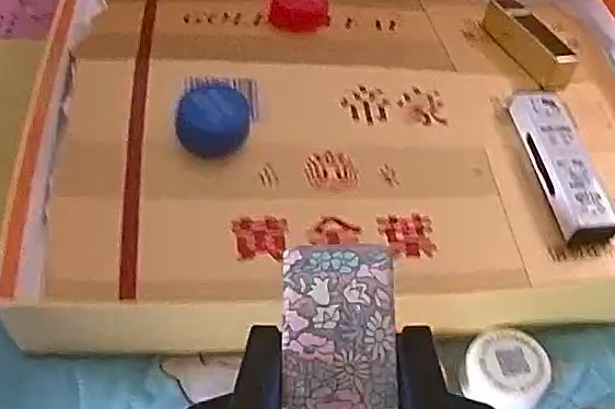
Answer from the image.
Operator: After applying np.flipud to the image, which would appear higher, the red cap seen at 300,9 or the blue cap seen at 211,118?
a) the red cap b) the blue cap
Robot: b
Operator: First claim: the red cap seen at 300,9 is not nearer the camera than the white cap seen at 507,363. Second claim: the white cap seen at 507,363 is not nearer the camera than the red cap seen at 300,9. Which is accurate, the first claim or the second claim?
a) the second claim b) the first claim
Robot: b
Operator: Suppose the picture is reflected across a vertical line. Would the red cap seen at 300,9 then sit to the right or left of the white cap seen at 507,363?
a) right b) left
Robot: a
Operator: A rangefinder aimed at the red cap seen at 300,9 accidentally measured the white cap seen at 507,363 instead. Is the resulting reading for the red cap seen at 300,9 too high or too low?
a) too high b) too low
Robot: b
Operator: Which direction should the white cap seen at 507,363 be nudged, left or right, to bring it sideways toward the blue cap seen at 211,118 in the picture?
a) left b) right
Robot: a
